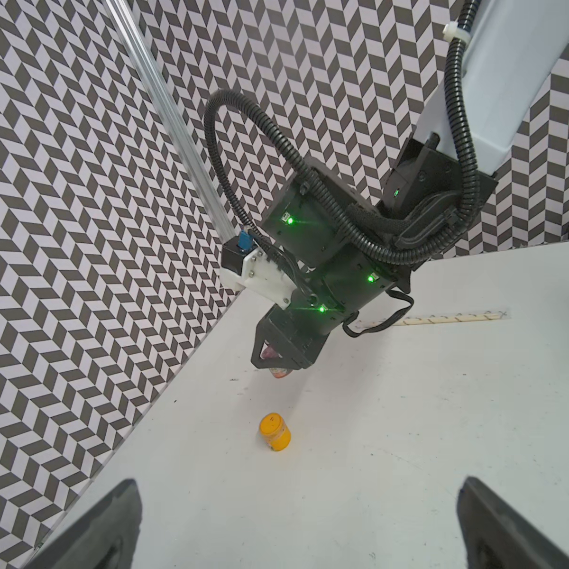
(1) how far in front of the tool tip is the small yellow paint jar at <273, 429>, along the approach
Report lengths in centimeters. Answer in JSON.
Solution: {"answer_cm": 23.2}
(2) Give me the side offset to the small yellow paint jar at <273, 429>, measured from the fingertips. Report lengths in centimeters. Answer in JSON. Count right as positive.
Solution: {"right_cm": -1.4}
